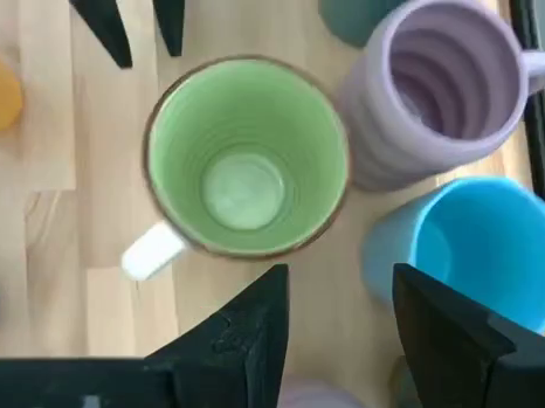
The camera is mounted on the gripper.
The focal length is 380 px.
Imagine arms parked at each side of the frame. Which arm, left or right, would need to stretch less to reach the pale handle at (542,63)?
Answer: right
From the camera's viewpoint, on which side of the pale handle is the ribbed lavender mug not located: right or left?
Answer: right
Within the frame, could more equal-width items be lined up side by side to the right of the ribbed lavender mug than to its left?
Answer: no
